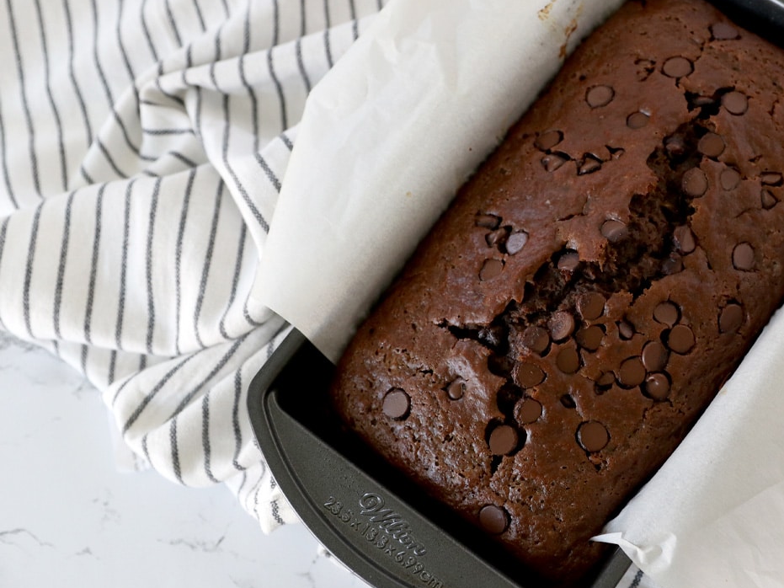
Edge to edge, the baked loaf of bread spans 12 cm.
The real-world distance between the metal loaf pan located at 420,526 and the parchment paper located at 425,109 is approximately 16 cm.
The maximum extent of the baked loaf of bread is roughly 21 cm.
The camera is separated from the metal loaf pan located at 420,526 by 47 cm.
